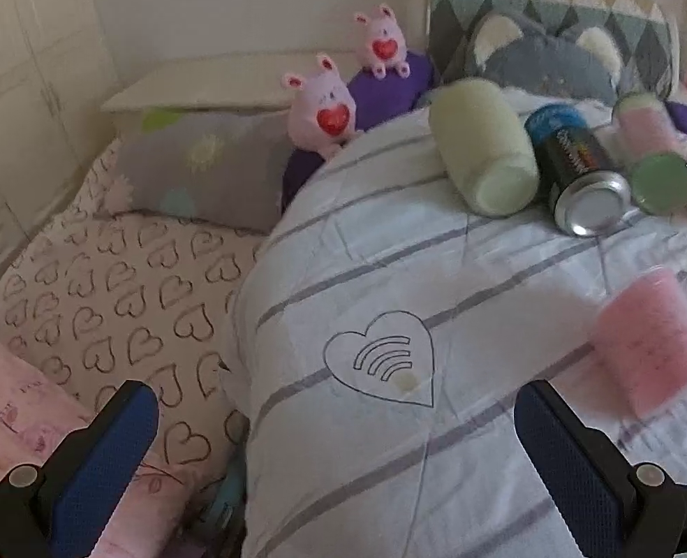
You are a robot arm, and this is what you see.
* **distance to the heart-print sheet near column 120, row 304 minus distance to the point at column 286, row 408:** 0.656 m
* **estimated 3D distance, the heart-print sheet near column 120, row 304 to the point at column 641, row 123:** 0.999 m
* **depth separation the heart drawing near column 382, row 360 to the point at column 623, row 72:** 0.553 m
